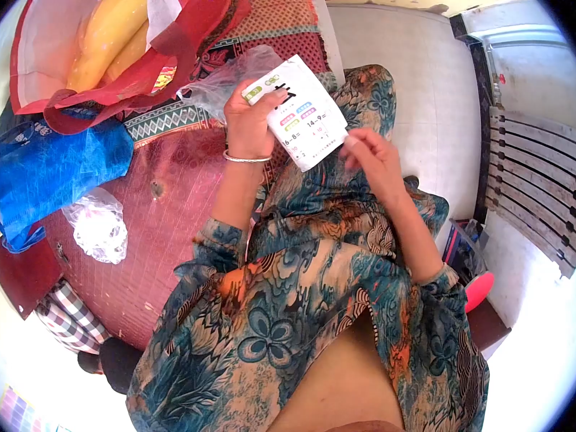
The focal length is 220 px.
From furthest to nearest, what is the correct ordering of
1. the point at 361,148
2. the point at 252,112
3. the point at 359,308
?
the point at 361,148 > the point at 252,112 > the point at 359,308

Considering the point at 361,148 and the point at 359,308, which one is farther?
the point at 361,148

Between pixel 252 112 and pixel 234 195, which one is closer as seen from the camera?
pixel 252 112

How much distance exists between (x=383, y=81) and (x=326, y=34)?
15.0cm

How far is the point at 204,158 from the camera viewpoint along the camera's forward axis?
418 mm

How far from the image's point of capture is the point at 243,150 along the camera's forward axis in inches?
10.25

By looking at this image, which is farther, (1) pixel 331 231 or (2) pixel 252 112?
(1) pixel 331 231

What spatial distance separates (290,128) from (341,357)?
0.877ft

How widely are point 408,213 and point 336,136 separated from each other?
0.476 feet

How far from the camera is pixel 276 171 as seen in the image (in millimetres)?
431

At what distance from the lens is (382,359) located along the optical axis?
0.449 ft

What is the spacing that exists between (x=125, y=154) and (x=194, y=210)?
22.6cm

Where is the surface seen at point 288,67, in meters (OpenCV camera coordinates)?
(0.003, -0.175, 0.217)

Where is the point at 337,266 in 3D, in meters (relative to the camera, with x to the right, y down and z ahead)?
(0.054, 0.054, 0.233)

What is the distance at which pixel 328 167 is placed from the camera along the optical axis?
0.35 meters

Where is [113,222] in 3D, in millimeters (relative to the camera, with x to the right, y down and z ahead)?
(-463, 16, 454)

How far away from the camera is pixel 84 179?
30.5 cm

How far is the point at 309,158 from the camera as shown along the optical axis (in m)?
0.29

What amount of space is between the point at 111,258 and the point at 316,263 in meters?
0.56

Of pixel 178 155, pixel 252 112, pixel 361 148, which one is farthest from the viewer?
pixel 178 155

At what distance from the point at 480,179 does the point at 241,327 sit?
4.831ft

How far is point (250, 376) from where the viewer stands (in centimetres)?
13.0

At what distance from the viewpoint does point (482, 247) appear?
89.3 cm
